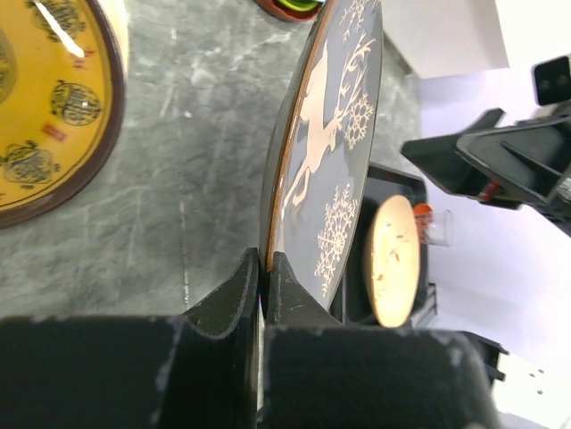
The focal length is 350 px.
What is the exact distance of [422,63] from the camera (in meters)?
0.576

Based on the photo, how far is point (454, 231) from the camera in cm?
74.2

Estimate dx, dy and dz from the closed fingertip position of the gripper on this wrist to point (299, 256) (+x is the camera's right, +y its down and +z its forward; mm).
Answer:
(14, 4, 49)

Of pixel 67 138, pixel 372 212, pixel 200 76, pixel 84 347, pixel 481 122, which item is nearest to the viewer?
pixel 84 347

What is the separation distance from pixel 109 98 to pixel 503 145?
0.270 meters

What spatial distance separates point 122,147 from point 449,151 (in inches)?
11.81

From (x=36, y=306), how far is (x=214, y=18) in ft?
0.786

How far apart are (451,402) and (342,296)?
0.387m

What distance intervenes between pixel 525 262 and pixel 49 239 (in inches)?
30.52

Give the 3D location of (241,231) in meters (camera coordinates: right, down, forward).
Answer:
(-0.037, 0.013, 0.300)

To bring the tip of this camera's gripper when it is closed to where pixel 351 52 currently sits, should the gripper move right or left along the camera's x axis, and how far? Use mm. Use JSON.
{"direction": "right", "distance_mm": 43}

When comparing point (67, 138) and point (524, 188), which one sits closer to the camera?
point (67, 138)

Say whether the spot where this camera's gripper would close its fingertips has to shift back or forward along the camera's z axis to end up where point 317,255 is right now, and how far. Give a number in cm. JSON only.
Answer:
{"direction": "forward", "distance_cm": 7.6}

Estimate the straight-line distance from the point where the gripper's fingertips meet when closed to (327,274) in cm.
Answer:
11.2

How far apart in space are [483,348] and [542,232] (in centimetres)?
32.7

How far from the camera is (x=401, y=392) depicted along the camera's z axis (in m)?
0.030

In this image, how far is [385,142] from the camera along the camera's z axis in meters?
0.564

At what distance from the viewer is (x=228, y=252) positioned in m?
0.288

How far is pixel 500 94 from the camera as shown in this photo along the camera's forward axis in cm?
66.9

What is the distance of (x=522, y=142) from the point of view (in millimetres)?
261

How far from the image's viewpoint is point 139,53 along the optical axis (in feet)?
0.745

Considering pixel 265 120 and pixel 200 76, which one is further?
pixel 265 120

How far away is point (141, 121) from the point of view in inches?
8.96

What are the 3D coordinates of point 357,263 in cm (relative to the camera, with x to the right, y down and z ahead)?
(9.8, 6.2, 46.6)

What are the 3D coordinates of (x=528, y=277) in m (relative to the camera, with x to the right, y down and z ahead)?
(0.478, 0.118, 0.674)

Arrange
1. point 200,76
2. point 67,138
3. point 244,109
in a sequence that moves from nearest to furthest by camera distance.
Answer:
point 67,138 → point 200,76 → point 244,109

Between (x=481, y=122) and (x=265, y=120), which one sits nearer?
(x=265, y=120)
